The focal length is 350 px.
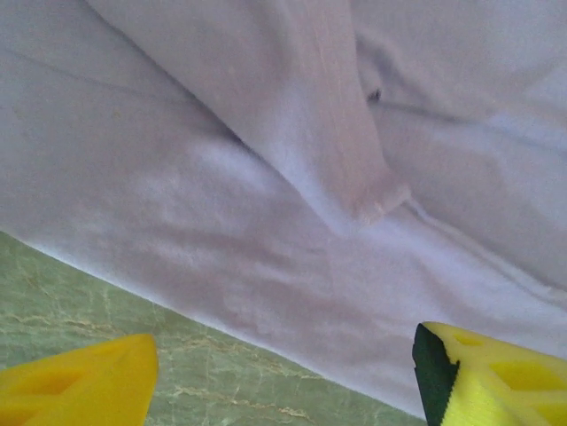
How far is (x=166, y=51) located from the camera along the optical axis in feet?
0.49

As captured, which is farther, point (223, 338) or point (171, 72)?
point (223, 338)

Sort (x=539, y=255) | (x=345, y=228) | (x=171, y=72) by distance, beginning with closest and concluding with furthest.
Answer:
(x=171, y=72) < (x=345, y=228) < (x=539, y=255)

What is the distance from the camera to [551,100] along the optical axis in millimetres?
182

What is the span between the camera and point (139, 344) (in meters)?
0.09

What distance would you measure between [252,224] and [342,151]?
0.181 feet

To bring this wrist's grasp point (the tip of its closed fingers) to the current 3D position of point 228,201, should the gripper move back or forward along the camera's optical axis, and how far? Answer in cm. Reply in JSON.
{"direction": "forward", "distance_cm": 7.2}

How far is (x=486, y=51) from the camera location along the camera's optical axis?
171 millimetres

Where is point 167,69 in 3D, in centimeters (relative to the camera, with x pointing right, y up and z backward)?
(-4.8, 6.2, -15.0)

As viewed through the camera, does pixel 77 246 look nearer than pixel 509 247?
Yes

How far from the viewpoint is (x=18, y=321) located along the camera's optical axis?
0.16m

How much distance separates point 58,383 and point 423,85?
18.1cm

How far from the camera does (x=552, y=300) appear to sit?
0.687 feet

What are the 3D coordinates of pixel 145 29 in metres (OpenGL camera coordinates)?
(-0.056, 0.077, -0.145)

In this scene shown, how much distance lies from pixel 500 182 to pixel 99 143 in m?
0.20

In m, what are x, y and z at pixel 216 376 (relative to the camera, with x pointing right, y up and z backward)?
(-0.033, -0.086, -0.183)

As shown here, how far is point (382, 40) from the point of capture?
0.16m

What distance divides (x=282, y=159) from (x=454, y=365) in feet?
0.37

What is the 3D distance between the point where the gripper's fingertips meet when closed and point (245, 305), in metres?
0.09

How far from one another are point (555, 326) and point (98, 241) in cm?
26.6

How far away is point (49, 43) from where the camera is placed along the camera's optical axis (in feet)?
0.46

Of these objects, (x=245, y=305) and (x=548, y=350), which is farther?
(x=548, y=350)

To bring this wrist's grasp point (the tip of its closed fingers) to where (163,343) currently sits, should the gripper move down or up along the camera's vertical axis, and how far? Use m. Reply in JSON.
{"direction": "down", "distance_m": 0.030}

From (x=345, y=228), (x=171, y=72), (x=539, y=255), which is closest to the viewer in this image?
(x=171, y=72)

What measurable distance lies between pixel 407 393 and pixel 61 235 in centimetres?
20.6

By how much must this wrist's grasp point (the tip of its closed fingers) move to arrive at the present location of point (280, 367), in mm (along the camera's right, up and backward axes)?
(-1, -49, -95)

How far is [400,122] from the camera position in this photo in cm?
17.1
